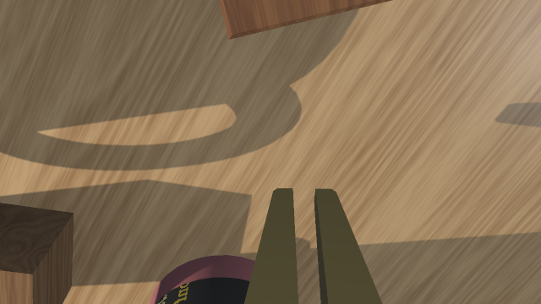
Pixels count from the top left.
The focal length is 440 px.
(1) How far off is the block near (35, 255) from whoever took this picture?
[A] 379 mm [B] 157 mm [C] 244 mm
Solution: B
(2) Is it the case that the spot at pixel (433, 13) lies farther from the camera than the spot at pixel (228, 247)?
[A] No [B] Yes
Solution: A
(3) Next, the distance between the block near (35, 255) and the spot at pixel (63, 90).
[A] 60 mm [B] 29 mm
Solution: A
